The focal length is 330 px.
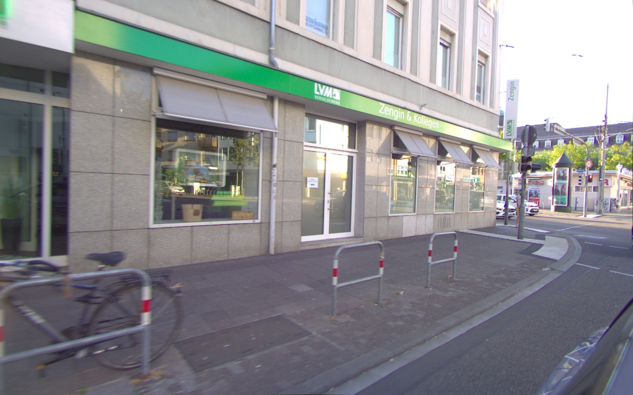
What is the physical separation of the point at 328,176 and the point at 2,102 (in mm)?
6320

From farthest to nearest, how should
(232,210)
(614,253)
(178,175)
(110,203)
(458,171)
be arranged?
1. (458,171)
2. (614,253)
3. (232,210)
4. (178,175)
5. (110,203)

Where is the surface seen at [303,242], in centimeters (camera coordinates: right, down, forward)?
(-21, 110, 762)

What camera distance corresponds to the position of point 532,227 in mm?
14068

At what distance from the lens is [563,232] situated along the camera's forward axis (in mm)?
12717

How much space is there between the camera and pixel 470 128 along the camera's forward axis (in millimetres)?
11709

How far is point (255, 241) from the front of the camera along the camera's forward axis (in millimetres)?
6788

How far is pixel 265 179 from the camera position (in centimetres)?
690

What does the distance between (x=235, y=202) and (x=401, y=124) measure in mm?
5602

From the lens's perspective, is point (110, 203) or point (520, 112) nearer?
point (110, 203)

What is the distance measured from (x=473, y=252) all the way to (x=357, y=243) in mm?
2808

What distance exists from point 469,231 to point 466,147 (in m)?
3.11

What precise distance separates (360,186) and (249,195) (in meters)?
3.27

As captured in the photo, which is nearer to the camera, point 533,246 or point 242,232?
point 242,232

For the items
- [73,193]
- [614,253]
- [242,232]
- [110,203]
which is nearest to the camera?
[73,193]

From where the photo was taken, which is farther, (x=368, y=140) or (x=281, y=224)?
(x=368, y=140)

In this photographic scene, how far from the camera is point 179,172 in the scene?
5797mm

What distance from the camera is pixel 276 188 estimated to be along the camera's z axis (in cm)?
707

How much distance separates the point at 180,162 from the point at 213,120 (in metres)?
1.35

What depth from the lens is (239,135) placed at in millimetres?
7540

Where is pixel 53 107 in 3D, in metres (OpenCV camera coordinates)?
(-4.21, -1.36, 5.32)

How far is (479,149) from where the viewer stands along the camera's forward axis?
41.8 ft

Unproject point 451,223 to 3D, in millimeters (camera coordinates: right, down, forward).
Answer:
(5100, 1028, 11952)
